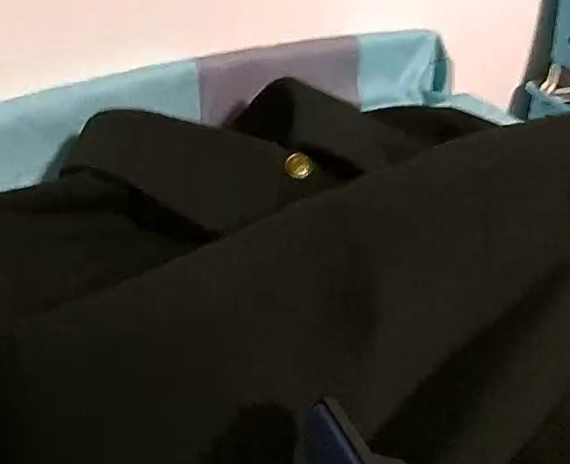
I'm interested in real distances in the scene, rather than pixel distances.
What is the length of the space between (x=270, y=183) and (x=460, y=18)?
0.425 metres

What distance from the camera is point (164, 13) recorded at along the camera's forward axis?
297 millimetres

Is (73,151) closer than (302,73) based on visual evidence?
Yes

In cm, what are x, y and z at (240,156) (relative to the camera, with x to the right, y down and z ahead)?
(-2.0, -3.5, 24.4)

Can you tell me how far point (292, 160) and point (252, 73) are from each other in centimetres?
13.0

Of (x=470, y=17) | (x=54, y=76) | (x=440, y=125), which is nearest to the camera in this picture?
(x=54, y=76)

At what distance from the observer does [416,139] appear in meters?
0.322

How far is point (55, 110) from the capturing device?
0.874ft

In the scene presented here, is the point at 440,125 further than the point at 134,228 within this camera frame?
Yes

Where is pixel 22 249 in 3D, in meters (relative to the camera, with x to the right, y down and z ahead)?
(-0.103, 0.006, 0.192)

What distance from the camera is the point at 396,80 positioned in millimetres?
477

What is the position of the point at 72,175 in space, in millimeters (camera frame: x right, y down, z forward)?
(-94, -27, 225)

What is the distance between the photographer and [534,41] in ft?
2.403

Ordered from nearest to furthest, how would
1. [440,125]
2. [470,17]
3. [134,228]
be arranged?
[134,228] < [440,125] < [470,17]

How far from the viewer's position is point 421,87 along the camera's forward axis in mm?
505

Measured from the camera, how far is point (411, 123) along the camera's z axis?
34.5 cm

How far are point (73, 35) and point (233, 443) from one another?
0.791 ft

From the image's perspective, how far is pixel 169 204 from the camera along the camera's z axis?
0.215 meters

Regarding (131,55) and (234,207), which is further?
(131,55)

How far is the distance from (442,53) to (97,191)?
0.416 meters

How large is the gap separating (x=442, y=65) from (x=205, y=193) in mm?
383

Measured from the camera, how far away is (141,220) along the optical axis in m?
0.222

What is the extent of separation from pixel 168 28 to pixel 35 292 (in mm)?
196
